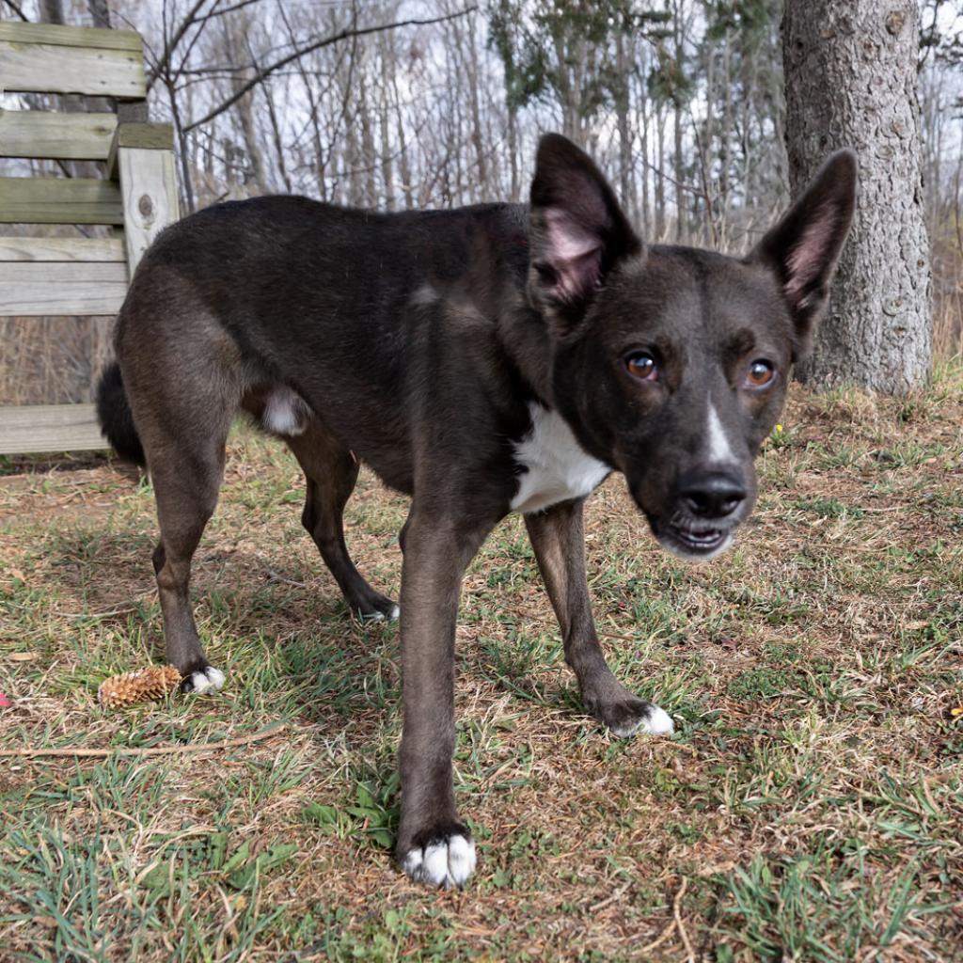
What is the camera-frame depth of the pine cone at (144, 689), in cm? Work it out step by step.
Edge pixels: (97, 696), (180, 677)
Physical size across the view ≈ 8.9 cm
Size in the image = √((180 - 97)² + (696 - 677)²) = 85 px
Focal length ≈ 930 px
Distance = focal length · physical size / size in the image = 930 · 8.9 / 85 = 97.4 cm
